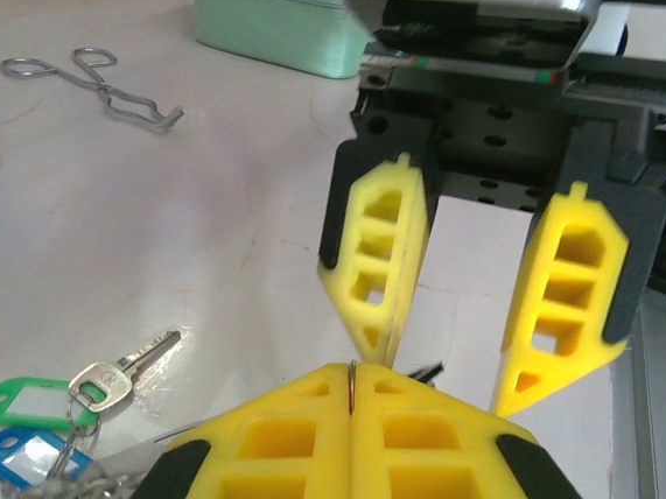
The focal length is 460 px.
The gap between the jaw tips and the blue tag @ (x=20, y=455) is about 0.16 m.
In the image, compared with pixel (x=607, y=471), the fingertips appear higher.
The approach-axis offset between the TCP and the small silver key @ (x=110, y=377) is 0.09 m.
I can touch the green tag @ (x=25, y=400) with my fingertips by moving 0.14 m to the left, 0.08 m down and 0.07 m forward.
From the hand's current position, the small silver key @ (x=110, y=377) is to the left.
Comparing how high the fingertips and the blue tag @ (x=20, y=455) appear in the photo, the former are higher.
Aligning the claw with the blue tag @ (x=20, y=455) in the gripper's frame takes 0.13 m to the left and 0.09 m down.
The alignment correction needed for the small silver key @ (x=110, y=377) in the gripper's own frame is 0.11 m to the left and 0.09 m down.
